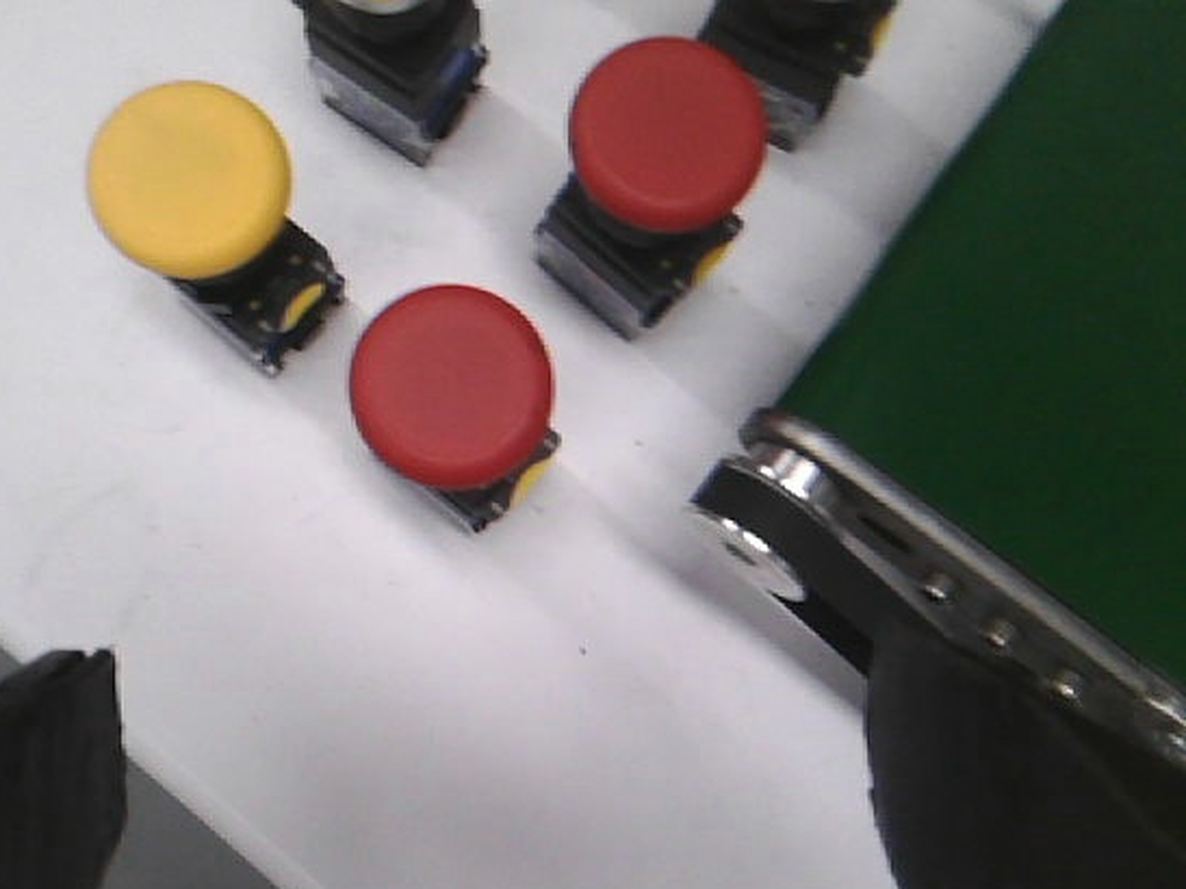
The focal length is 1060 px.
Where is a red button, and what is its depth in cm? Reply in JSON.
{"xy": [452, 387], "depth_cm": 19.6}
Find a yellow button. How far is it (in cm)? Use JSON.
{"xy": [185, 161], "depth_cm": 20.0}
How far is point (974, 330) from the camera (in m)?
0.203
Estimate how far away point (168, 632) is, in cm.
25.8
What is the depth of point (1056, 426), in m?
0.200
